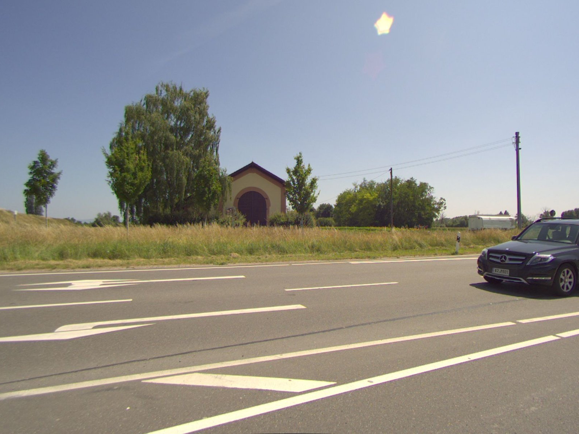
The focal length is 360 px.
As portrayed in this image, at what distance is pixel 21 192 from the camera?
2336 cm

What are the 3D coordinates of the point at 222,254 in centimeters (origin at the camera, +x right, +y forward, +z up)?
(-256, 1350, -136)

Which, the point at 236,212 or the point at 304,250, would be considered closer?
the point at 304,250

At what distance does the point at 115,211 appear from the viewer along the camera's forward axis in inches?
1468

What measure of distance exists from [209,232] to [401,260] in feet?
27.7

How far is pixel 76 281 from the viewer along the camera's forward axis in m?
7.93

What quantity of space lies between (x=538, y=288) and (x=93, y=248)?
14.0 m

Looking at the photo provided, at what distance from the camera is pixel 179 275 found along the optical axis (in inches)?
354

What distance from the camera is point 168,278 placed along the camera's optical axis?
846cm

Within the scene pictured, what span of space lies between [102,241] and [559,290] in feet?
47.0

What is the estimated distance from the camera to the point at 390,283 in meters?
8.34

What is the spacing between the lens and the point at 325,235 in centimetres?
1760

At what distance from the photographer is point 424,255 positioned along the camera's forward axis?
48.1ft

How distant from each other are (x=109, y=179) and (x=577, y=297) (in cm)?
1834

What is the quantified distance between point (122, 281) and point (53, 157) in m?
20.8

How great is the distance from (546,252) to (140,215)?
4061 centimetres

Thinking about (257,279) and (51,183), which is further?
(51,183)

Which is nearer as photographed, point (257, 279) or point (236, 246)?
point (257, 279)

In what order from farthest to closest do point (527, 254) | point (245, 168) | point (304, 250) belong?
point (245, 168) > point (304, 250) > point (527, 254)

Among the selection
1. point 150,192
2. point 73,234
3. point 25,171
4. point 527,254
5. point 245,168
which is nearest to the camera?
point 527,254

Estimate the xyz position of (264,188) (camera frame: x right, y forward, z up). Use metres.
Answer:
(-3.15, 45.30, 3.42)

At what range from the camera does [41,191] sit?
77.6 ft

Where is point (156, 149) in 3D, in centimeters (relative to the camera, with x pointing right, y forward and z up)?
(-1292, 3496, 631)
